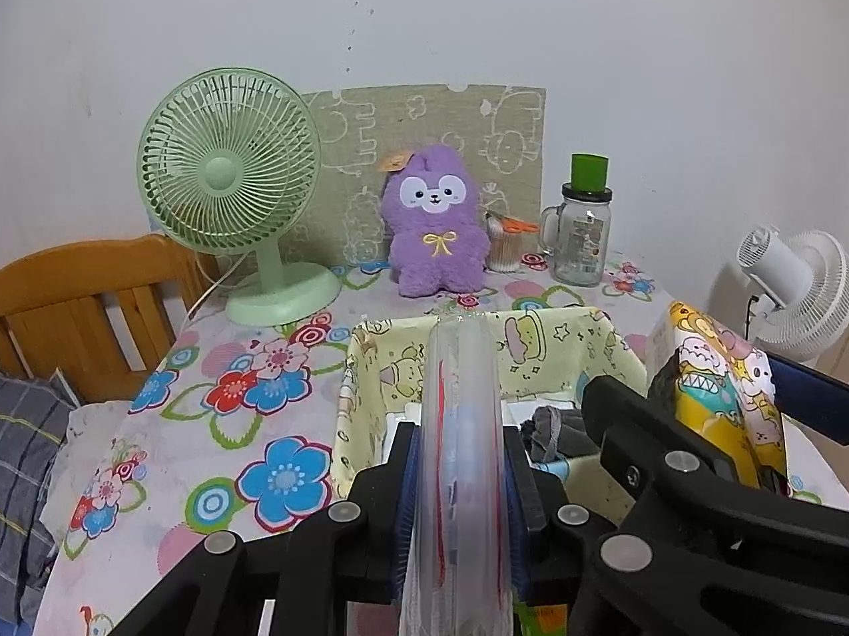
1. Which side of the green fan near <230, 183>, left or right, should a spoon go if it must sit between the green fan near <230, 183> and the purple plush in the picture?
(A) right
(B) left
A
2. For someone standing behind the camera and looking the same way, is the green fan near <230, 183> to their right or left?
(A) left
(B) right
A
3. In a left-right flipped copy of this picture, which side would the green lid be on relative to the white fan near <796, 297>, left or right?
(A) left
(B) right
B
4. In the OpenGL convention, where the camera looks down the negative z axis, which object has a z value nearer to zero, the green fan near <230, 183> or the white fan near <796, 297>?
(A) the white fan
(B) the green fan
B
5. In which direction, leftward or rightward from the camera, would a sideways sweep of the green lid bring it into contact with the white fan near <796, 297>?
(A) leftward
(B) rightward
B
